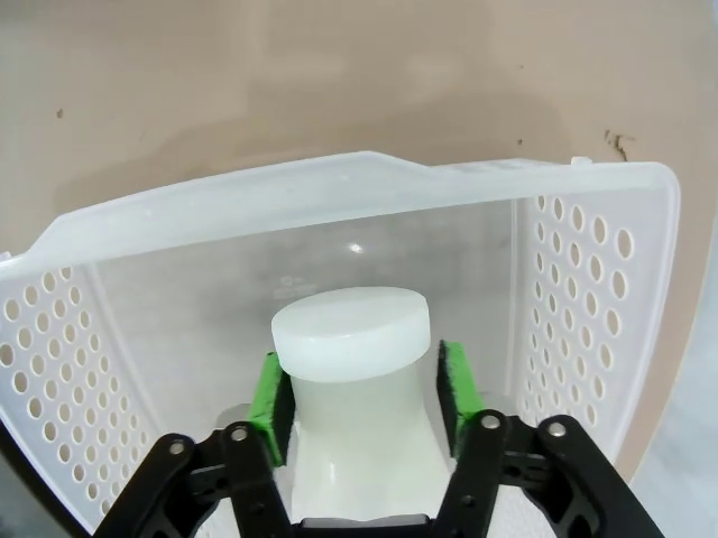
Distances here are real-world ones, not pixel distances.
straight-line distance the point at (564,151) to the point at (215,16) - 14 centimetres.
camera-nearest of the point at (215,16) and the point at (408,186) - The point at (408,186).
larger camera distance the point at (447,18) or the point at (662,417) - The point at (662,417).
the point at (620,194) z-depth - 9 centimetres.
